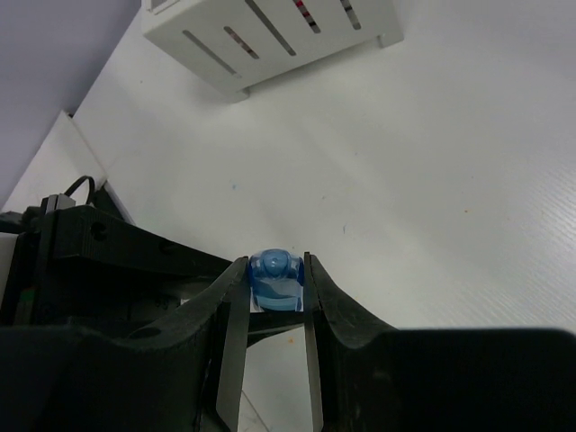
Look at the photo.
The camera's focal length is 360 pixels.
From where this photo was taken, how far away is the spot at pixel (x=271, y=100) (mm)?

Its depth is about 376 millimetres.

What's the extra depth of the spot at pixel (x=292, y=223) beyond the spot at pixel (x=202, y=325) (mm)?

Depth difference is 265 millimetres.

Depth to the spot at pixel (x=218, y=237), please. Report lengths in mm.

384 millimetres or so.

